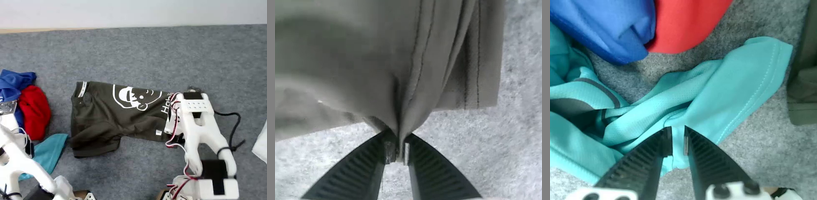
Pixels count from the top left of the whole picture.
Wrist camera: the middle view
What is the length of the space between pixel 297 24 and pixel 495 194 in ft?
0.653

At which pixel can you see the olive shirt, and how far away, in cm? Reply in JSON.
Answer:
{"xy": [374, 56], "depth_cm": 12.0}

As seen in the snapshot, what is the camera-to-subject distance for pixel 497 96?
0.137 metres

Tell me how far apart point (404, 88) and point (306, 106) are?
6.1 centimetres

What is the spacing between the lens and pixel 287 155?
0.167 meters

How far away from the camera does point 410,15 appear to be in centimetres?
10.9

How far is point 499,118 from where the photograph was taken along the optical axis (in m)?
0.149

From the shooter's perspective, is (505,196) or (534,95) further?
(505,196)

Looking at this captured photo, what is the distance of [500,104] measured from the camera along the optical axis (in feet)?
0.470

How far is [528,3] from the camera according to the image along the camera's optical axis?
108mm

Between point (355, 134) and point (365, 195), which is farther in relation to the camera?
point (355, 134)

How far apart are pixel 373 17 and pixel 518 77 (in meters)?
0.091

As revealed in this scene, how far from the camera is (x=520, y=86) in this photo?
0.136m

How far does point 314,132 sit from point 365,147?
0.061 meters

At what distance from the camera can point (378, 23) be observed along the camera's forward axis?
11.1cm

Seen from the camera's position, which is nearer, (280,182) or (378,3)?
(378,3)

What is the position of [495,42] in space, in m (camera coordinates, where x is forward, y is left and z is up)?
(0.114, -0.045, 0.030)

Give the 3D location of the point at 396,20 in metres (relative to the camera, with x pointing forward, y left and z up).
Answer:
(0.110, 0.006, 0.040)
